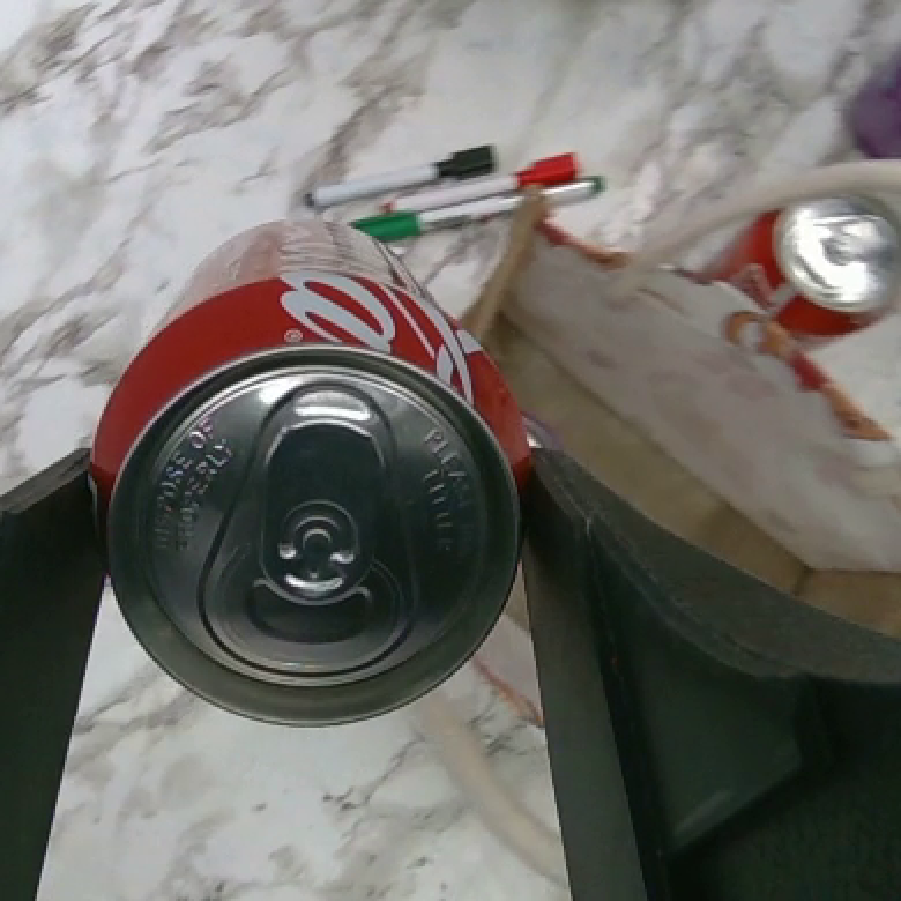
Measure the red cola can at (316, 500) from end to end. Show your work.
True size ~ 6.3 cm
Endpoints: (152, 336), (469, 653)
Size in pixels = sqrt((469 - 152)**2 + (653 - 336)**2) = 448 px
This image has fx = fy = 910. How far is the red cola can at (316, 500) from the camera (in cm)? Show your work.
Depth = focal length * true size / size in pixels = 910 * 6.3 / 448 = 12.8 cm
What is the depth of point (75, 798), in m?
0.443
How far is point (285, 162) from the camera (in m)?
0.501
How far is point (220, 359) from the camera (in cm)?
11.7
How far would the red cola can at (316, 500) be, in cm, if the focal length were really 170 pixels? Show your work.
Depth = focal length * true size / size in pixels = 170 * 6.3 / 448 = 2.4 cm
